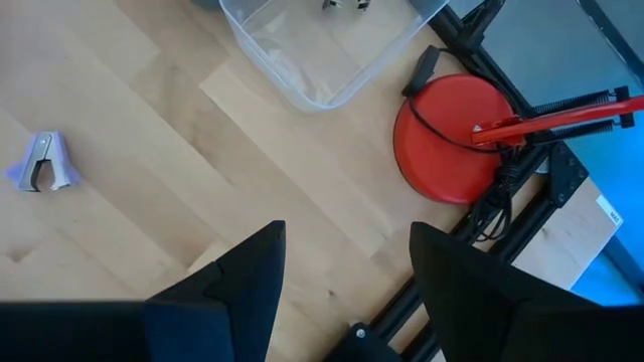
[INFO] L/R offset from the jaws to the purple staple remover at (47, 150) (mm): left 255
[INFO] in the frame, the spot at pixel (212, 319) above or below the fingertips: below
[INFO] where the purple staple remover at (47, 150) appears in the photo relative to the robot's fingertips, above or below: above
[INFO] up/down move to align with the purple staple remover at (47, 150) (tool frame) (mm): down 21
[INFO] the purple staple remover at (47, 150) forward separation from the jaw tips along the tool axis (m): 0.184
